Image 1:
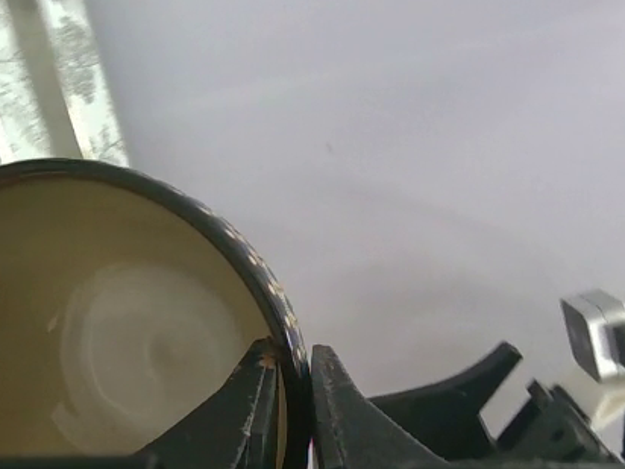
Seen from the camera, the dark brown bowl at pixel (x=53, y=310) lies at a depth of 16 cm.
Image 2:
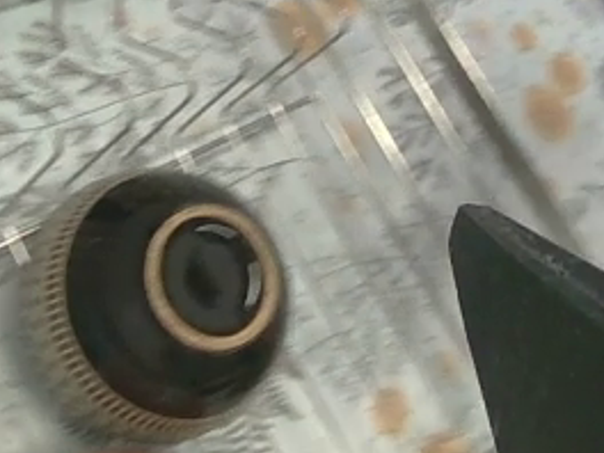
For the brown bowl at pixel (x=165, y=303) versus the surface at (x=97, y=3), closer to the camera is the brown bowl at pixel (x=165, y=303).
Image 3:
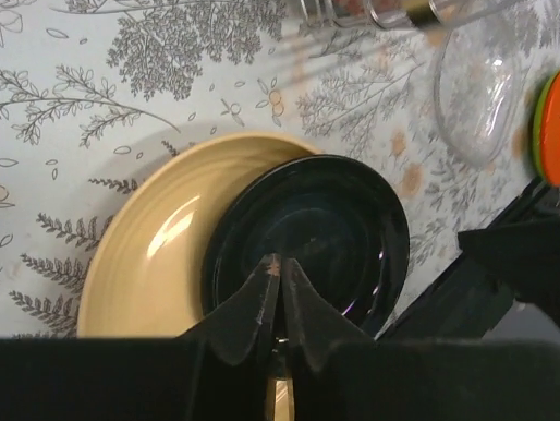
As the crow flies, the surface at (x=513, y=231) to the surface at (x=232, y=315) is 24 cm.
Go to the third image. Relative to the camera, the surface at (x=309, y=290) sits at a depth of 11 cm.
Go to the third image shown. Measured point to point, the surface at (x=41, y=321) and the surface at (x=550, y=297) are 28 cm apart.
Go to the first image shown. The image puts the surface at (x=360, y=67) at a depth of 48 cm.
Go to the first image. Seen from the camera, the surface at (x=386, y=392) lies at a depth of 54 cm.
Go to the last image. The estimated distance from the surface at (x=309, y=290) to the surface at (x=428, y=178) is 32 cm.
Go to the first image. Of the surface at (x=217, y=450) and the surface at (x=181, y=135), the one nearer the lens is the surface at (x=217, y=450).
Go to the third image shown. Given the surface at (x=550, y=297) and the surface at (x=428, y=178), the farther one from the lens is the surface at (x=428, y=178).
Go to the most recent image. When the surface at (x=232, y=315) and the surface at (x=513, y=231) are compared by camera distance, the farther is the surface at (x=513, y=231).
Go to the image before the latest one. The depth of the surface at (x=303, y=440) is 43 cm.
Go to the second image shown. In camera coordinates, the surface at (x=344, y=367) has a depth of 45 cm.
